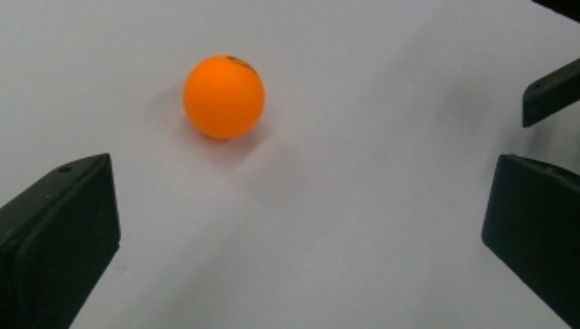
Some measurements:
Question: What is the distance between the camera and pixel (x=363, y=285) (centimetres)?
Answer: 17.5 cm

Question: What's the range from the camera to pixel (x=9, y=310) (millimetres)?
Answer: 57 mm

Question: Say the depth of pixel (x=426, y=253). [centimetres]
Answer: 19.3 cm

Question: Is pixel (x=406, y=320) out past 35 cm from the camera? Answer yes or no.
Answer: No

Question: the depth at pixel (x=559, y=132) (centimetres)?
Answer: 27.1 cm

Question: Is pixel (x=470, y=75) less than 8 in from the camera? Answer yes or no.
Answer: No

